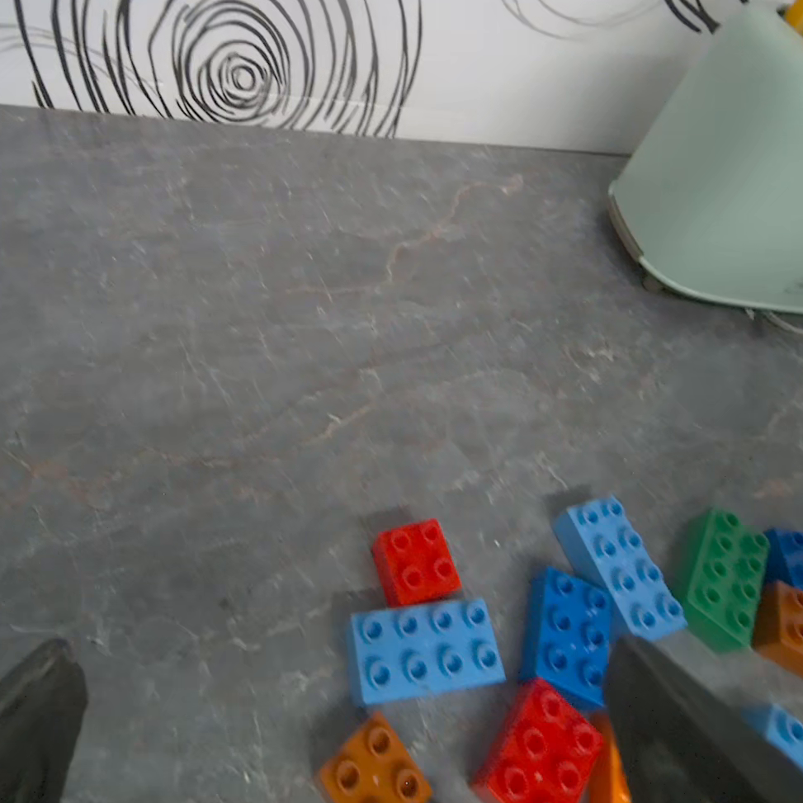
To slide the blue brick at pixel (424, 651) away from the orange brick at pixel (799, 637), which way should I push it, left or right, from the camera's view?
Left.
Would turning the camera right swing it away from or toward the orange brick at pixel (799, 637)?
Toward.
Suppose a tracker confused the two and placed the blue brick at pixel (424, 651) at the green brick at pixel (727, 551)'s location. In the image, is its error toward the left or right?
Right.
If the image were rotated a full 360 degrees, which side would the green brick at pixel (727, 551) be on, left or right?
Right.
